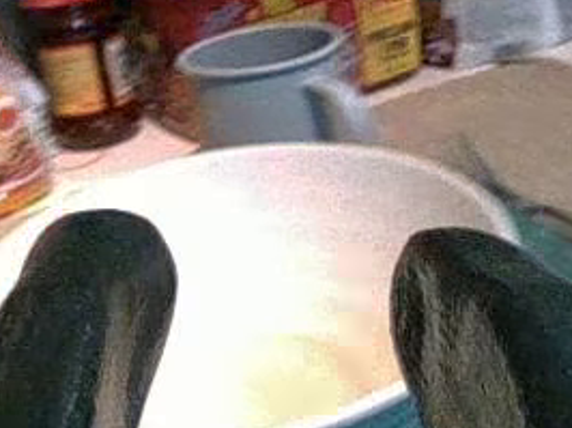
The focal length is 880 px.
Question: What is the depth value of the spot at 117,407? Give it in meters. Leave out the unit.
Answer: 0.077

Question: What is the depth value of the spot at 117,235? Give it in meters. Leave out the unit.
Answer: 0.094

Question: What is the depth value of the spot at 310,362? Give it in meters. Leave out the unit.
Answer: 0.290

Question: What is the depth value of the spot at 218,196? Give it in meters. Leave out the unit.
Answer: 0.313

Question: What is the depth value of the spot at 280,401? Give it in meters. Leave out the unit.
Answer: 0.281

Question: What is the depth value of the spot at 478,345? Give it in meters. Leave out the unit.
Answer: 0.083

